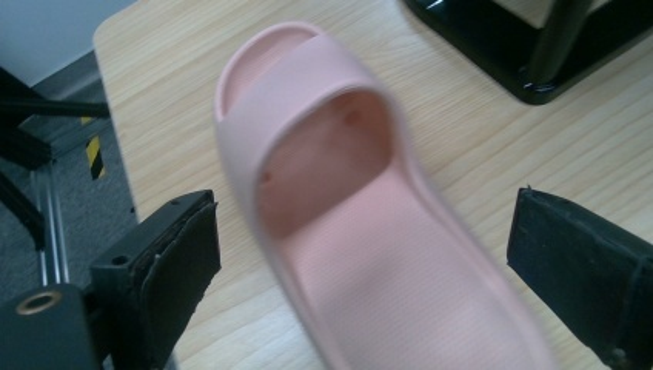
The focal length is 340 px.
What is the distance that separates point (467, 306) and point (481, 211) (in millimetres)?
50

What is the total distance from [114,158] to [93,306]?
1.223 meters

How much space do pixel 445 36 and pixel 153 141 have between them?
0.230 m

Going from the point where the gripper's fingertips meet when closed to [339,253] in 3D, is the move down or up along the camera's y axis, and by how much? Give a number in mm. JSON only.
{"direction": "down", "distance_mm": 31}

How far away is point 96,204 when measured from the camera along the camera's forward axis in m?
1.028

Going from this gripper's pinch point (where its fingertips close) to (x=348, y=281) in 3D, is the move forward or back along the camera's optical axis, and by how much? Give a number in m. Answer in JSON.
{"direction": "forward", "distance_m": 0.068}

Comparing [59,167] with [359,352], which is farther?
[59,167]

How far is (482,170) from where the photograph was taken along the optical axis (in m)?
0.190

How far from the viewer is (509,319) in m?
0.157

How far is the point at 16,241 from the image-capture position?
1.039 meters

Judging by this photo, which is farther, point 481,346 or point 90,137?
point 90,137

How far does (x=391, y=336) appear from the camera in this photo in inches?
6.52

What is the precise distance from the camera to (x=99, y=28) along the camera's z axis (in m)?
0.340

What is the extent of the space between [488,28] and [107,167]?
1.192m

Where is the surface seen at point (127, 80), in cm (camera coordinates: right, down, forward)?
(-17.8, -9.3, 29.6)

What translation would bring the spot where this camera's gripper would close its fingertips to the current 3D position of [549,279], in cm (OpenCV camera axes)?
(4.4, 1.5, -3.4)

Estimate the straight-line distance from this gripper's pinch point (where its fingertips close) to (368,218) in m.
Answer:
0.083

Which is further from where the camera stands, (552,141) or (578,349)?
(552,141)

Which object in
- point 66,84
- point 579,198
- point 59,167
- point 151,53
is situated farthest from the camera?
point 66,84

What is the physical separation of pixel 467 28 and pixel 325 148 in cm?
12.7

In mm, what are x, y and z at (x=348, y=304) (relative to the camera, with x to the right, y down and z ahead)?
(12, 63, 177)

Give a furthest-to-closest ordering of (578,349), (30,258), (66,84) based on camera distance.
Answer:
(66,84), (30,258), (578,349)

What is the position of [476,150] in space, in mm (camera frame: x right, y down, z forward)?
(88, -21, 196)

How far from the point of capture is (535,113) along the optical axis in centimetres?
19.7

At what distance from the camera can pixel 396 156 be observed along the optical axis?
7.98 inches

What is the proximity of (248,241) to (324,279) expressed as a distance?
2.12 inches

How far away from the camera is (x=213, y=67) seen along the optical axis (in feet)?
0.914
